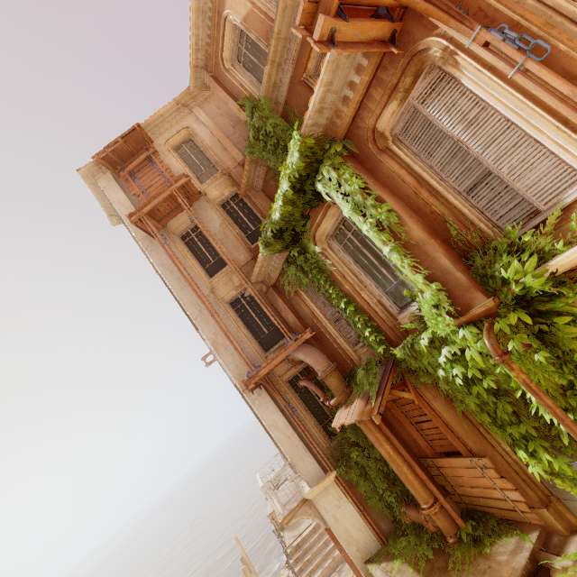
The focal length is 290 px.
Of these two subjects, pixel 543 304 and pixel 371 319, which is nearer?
pixel 543 304

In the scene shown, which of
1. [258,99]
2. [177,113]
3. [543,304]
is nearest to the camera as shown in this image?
[543,304]

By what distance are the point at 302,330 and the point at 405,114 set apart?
6.64 meters

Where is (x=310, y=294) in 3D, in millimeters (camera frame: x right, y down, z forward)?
(709, 188, 9266)

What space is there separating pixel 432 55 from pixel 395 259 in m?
3.07

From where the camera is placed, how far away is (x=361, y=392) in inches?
299

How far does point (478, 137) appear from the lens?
4152mm

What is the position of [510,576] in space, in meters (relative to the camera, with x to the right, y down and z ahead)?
(4.36, 5.65, 5.66)

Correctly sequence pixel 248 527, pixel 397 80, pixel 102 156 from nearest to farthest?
pixel 397 80 → pixel 102 156 → pixel 248 527

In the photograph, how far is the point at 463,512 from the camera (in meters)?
7.46

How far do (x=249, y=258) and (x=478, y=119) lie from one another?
8676 mm

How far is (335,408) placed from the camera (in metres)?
10.5

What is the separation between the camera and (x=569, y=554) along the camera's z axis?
17.2ft

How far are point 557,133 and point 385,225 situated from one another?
2436 millimetres

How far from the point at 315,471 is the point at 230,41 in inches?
588

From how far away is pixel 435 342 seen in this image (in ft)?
18.9

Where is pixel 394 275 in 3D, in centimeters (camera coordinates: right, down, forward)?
(247, -30, 671)

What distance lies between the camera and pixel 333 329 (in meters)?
8.99

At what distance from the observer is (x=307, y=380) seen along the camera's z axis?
8.74m

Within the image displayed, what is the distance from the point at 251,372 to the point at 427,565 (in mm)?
6555

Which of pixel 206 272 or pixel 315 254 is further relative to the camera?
pixel 206 272

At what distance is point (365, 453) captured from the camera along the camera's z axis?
9.10 metres

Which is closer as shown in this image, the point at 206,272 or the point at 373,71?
the point at 373,71
